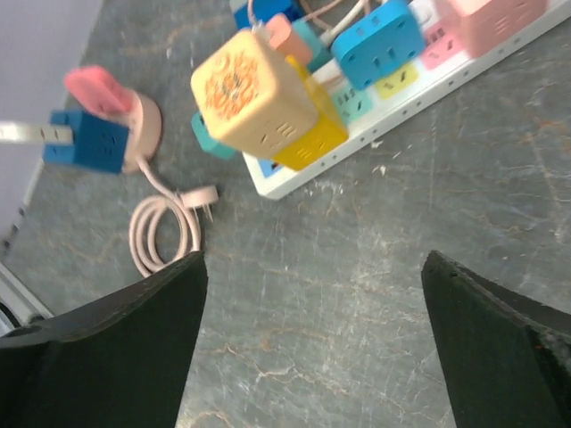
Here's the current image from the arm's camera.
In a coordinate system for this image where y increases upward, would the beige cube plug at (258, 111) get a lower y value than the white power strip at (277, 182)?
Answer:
no
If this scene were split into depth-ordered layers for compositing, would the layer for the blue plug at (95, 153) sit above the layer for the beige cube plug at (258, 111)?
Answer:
no
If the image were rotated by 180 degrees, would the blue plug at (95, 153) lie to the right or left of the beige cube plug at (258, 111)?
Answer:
right
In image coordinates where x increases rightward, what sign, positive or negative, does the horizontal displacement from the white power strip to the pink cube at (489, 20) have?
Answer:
positive
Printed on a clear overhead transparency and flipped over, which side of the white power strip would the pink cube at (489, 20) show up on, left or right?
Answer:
left
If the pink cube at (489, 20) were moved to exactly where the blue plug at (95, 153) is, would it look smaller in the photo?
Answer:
yes
